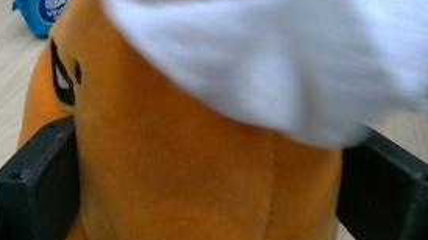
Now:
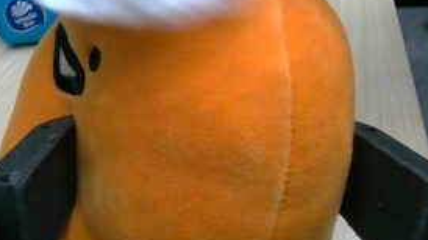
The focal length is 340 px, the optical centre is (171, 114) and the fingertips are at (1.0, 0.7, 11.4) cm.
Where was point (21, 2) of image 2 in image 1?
out of view
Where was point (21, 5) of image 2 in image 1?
out of view
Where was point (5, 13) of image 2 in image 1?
[38, 4]
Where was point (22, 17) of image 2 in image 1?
[54, 10]
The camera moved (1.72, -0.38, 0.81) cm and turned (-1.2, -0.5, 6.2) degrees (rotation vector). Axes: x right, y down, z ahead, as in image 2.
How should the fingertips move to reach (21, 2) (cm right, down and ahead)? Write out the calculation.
In image 1: out of view, so can't triangulate
Depth by eye ≈ 27.5 cm
Right of the camera ≈ -12.3 cm
Down from the camera ≈ -9.1 cm
Offset = (right, down, depth) − fingertips = (-12.3, -9.1, 27.5) − (1.0, 0.7, 11.4) = (-13.3, -9.8, 16.1) cm
Between the fingers? no
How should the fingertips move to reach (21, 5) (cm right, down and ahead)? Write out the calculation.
In image 1: out of view, so can't triangulate
Depth by eye ≈ 27.6 cm
Right of the camera = (x − centre x) × depth ÷ focal length = (21 − 171) × 27.6 ÷ 340 = -12.2 cm
Down from the camera = (y − centre y) × depth ÷ focal length = (5 − 114) × 27.6 ÷ 340 = -8.8 cm
Offset = (right, down, depth) − fingertips = (-12.2, -8.8, 27.6) − (1.0, 0.7, 11.4) = (-13.2, -9.5, 16.2) cm
Between the fingers? no
